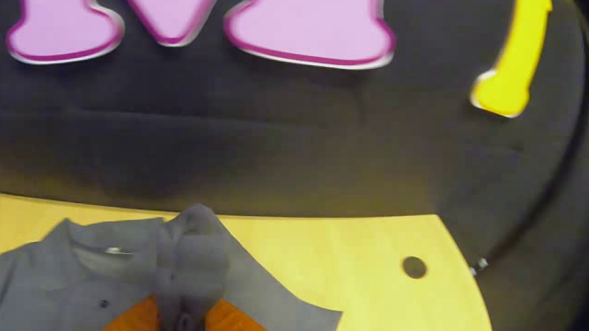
[request] Find the depth of the point at column 343, row 245.
(a) 86 cm
(b) 149 cm
(c) 258 cm
(d) 49 cm
[reply] (d)
[request] Report the depth value at the point at column 285, row 220.
(a) 91 cm
(b) 51 cm
[reply] (b)
[request] Of the two, the point at column 110, row 108 and the point at column 215, row 139, which is closest to the camera?
(a) the point at column 110, row 108
(b) the point at column 215, row 139
[reply] (a)
[request] Is the point at column 244, row 149 less than 20 cm away from where the picture was taken?
(a) Yes
(b) No
[reply] (b)
